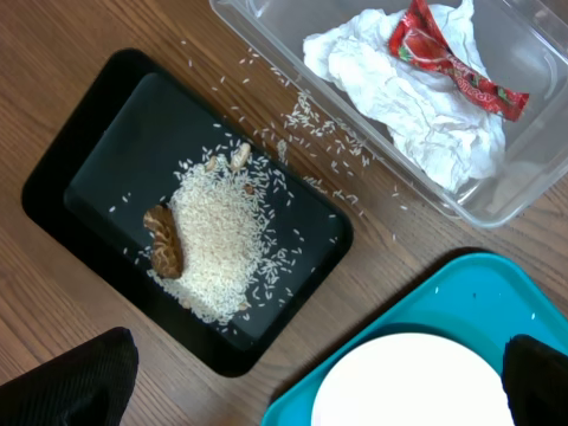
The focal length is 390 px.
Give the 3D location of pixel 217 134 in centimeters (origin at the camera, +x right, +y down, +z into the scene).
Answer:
(-6.2, -7.5, 37.4)

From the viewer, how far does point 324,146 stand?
1.182 ft

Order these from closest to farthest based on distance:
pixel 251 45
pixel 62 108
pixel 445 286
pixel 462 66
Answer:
pixel 462 66 → pixel 445 286 → pixel 251 45 → pixel 62 108

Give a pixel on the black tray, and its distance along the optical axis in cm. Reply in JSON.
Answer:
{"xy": [97, 154], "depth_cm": 40.0}

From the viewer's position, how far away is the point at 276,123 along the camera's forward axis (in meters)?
0.368

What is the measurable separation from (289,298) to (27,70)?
34.8cm

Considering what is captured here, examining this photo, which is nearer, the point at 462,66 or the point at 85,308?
the point at 462,66

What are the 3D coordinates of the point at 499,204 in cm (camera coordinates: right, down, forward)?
(15.4, -0.6, 25.9)

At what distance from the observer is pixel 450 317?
344 mm

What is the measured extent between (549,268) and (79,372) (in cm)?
37.8

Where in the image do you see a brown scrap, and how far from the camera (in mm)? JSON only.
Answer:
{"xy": [165, 237], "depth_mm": 372}

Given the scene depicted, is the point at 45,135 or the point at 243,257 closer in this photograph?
the point at 243,257

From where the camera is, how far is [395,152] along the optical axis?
311mm

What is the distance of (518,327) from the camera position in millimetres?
333

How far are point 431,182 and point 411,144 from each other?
0.035m

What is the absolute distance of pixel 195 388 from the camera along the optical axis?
0.397 metres

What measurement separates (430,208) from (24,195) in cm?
39.4

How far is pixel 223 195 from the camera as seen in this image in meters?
0.376

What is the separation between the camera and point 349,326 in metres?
0.365
